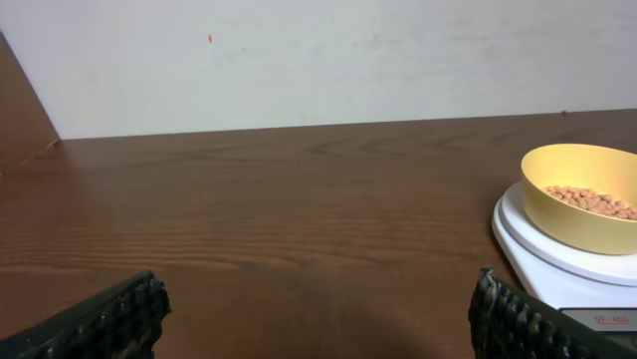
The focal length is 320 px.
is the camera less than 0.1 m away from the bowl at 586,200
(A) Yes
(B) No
(B)
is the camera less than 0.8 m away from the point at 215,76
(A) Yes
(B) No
(A)
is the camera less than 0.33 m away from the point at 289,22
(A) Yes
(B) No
(B)
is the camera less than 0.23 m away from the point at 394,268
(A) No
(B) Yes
(A)
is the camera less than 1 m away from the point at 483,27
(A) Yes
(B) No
(A)
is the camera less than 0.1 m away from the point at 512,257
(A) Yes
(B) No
(B)
